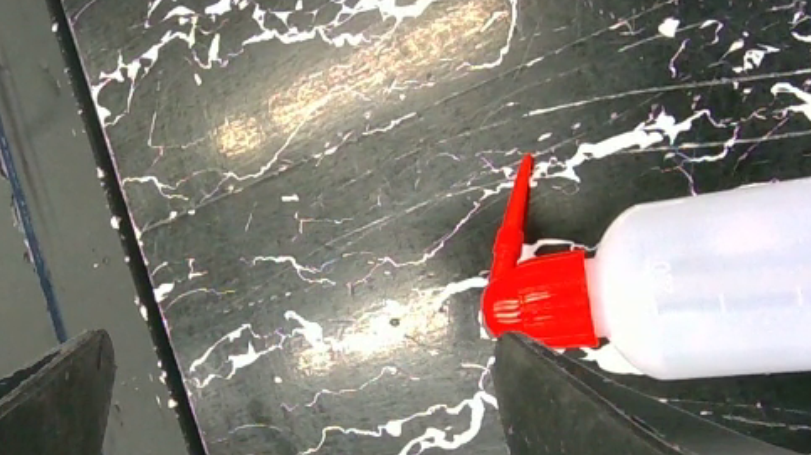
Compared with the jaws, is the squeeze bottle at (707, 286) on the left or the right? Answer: right
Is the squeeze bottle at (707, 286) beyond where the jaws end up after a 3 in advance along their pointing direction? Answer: no
